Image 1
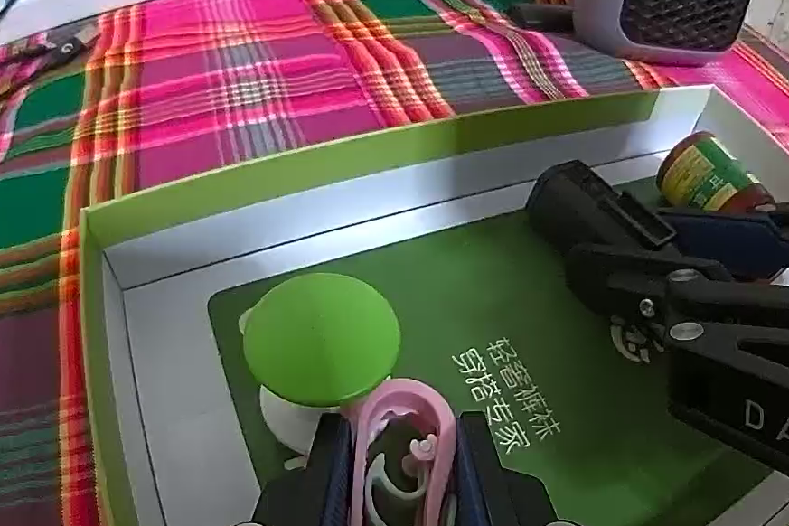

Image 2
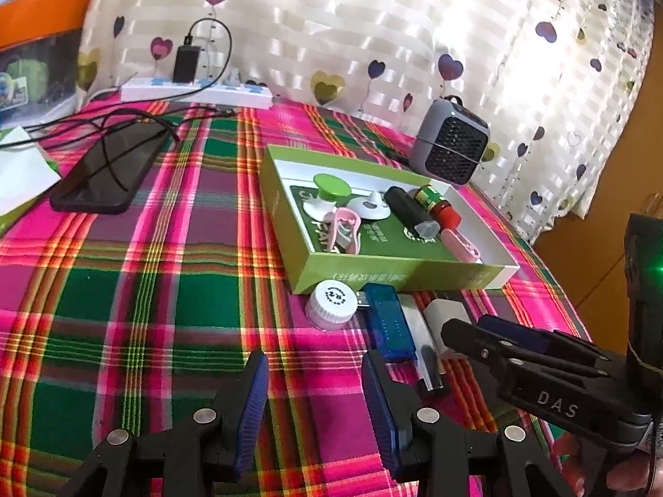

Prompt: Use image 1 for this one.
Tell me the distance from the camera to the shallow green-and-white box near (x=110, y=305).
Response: 134 millimetres or so.

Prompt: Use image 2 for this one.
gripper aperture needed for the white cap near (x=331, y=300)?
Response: roughly 27 millimetres

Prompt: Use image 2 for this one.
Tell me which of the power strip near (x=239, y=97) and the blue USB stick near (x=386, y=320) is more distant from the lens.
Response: Looks like the power strip.

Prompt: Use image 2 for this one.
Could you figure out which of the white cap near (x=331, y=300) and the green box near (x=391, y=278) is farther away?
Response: The green box.

